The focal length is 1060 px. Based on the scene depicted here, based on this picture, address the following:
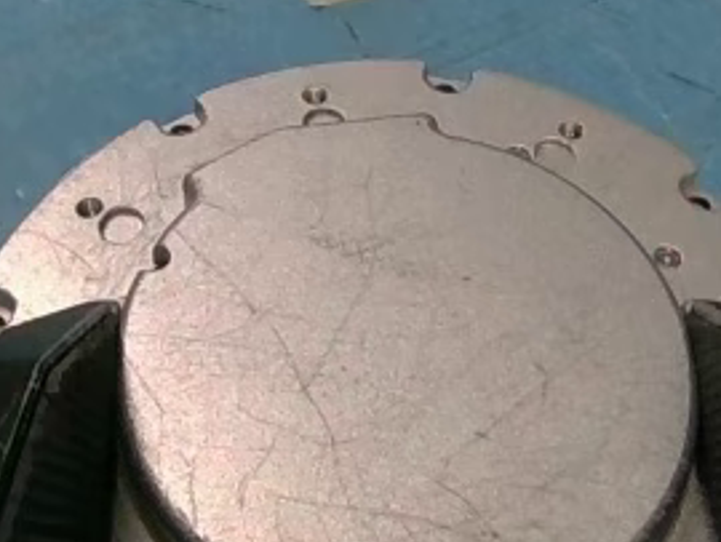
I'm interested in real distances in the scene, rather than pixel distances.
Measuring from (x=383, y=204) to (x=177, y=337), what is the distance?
2.6 centimetres

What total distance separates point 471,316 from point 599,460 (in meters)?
0.017

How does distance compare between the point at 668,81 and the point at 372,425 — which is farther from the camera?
the point at 668,81

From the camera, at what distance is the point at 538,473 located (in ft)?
0.299

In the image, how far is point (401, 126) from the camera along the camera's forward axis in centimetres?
11.7

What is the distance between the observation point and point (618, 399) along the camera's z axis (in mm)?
97

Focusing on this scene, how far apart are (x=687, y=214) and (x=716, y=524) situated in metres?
0.037

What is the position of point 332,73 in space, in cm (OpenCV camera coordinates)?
(-0.4, -2.4, 13.0)

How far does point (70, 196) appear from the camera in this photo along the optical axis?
0.116m

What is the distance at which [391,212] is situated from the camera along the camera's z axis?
10.8 centimetres

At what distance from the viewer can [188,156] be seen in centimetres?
12.2

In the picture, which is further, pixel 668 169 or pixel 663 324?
pixel 668 169

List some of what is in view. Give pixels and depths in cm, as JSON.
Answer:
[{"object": "lid", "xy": [409, 385], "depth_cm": 9.5}]

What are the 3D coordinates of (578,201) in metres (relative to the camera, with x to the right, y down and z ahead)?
(0.022, -0.007, 0.111)

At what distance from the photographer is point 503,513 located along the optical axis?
8.8 centimetres

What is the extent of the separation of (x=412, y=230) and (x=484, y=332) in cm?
1.4

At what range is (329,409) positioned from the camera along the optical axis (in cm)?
9.3

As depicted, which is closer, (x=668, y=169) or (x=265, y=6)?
(x=668, y=169)
